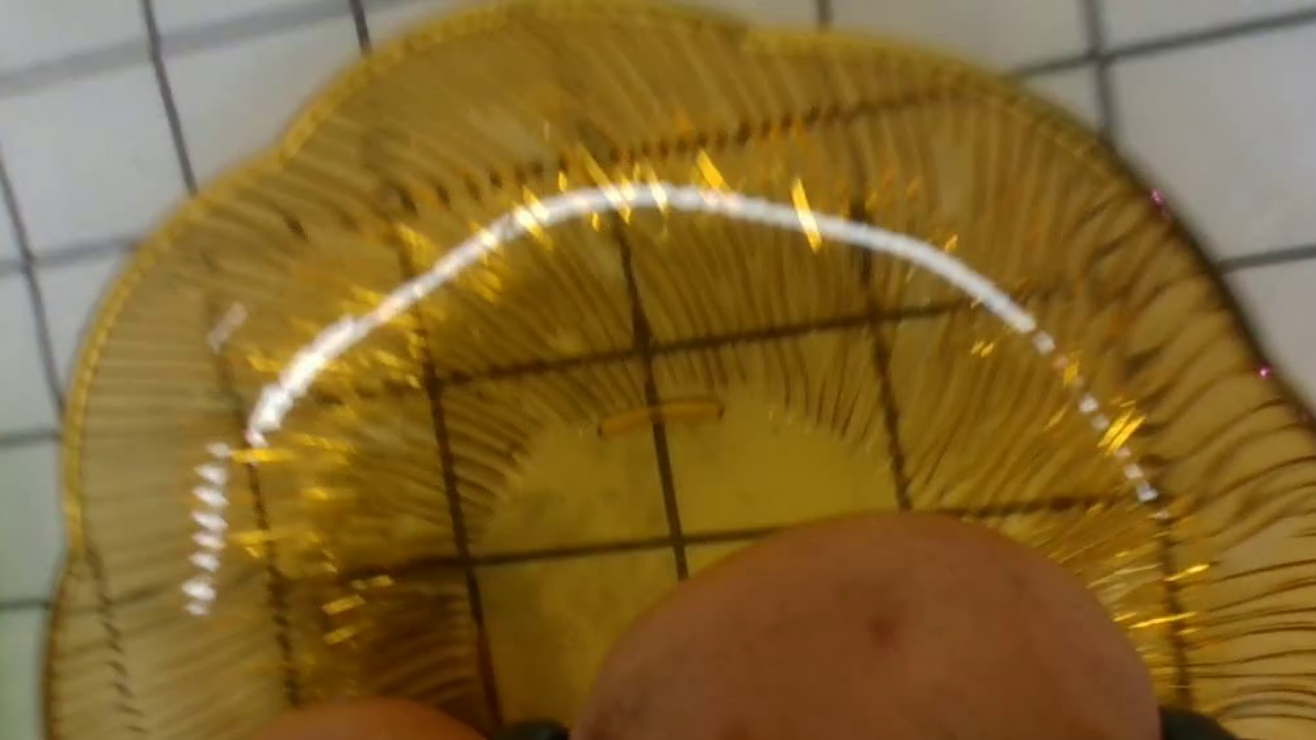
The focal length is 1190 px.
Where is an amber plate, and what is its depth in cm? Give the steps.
Location: (825, 294)
Edge pixels: (66, 495), (1300, 404)
Span in pixels = √((1300 - 66)² + (495 - 404)²) = 1237 px
True span ≈ 24.1 cm
Depth = focal length · true span / span in pixels = 1190 · 24.1 / 1237 = 23.2 cm
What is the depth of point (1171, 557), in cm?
21.9
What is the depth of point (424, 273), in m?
0.244
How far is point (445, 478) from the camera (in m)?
0.254
